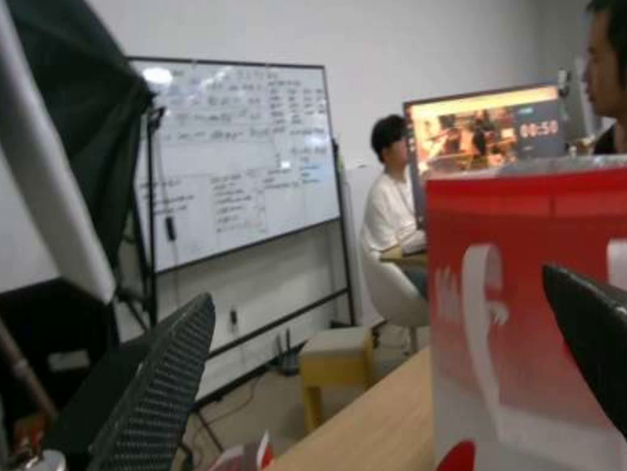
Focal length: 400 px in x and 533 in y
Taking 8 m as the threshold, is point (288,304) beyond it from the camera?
Nope
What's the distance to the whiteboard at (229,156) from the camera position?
251.2 cm
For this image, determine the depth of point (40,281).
219.0 cm
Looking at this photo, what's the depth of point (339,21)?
321.4 cm
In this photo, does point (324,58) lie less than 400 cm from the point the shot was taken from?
Yep
